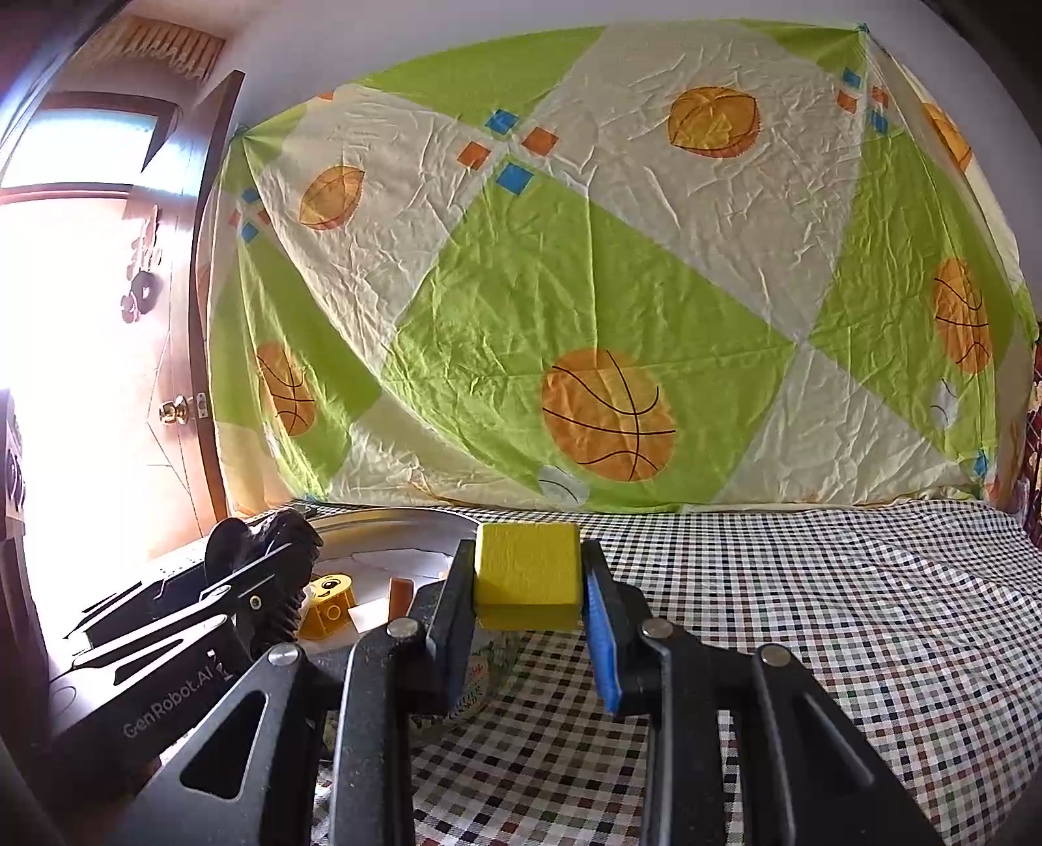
teleop here, will the yellow cube @ (526, 565) fit between the pads at 1.6 in open?
Answer:
Yes
What is the depth value of the basketball-print sheet @ (675, 265)?
Answer:
15.6 in
